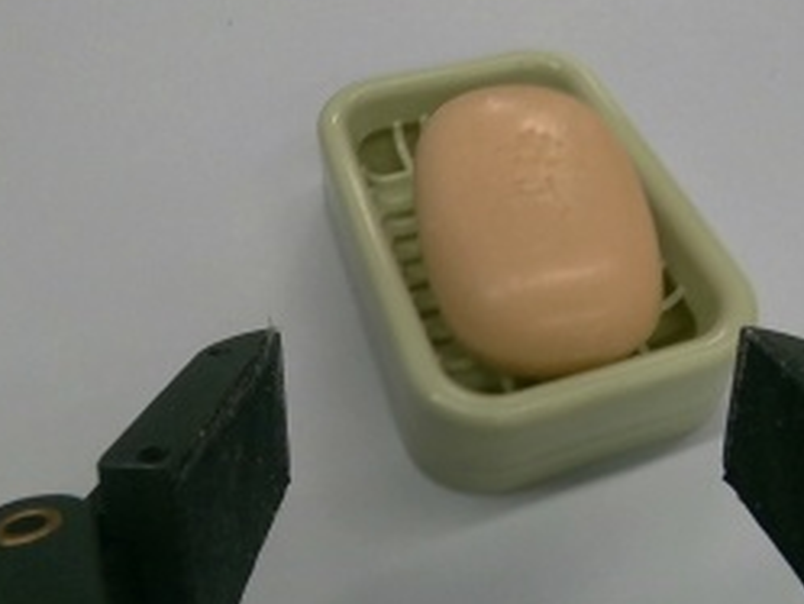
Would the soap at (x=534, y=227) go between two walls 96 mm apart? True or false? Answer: True
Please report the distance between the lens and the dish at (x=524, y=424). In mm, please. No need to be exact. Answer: 147 mm
